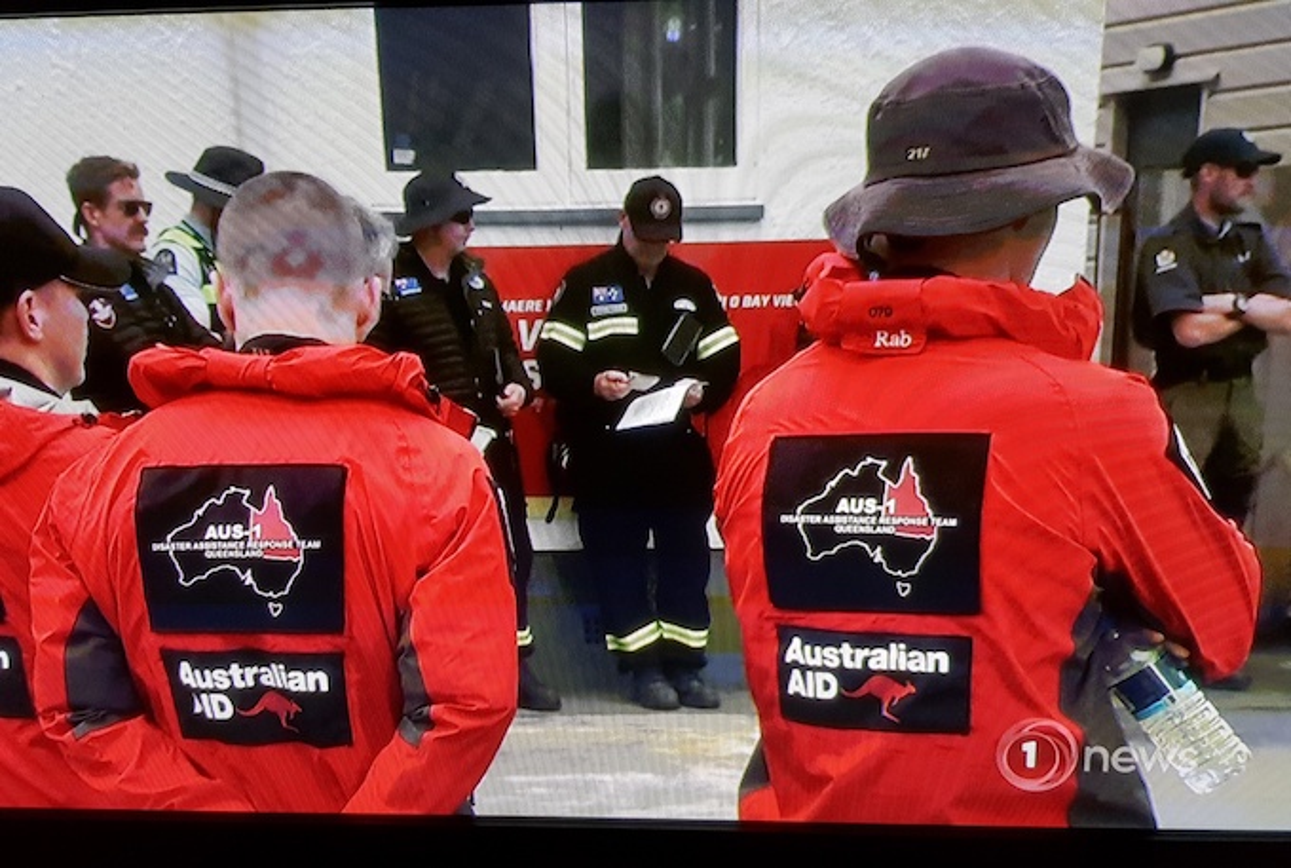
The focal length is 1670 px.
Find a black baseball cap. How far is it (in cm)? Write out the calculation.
Position in the image: (1225, 150)
Edge pixels: (1183, 152), (1280, 154)
Size in the image = √((1280 − 1183)² + (154 − 152)²) = 97 px
Physical size ≈ 27.7 cm
Distance = focal length × physical size ÷ size in the image = 1670 × 27.7 ÷ 97 = 476.9 cm
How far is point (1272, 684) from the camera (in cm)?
489.4
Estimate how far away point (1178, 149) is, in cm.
479.0
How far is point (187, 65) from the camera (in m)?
5.01
